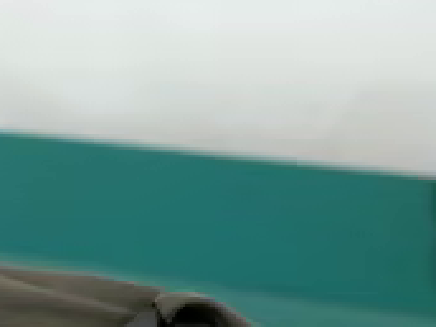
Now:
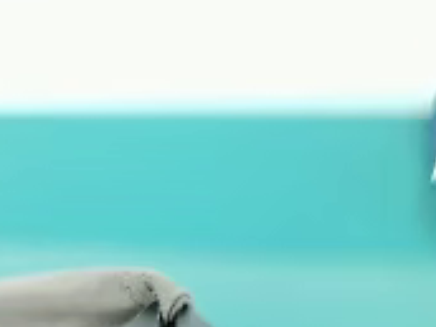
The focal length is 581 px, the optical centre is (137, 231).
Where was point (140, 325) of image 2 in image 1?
on the gripper
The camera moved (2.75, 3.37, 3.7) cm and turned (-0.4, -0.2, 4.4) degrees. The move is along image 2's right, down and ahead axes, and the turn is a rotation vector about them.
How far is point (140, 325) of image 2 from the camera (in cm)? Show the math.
Match in image 1: it moves with the camera, so can't triangulate
Estimated depth ~ 14.5 cm
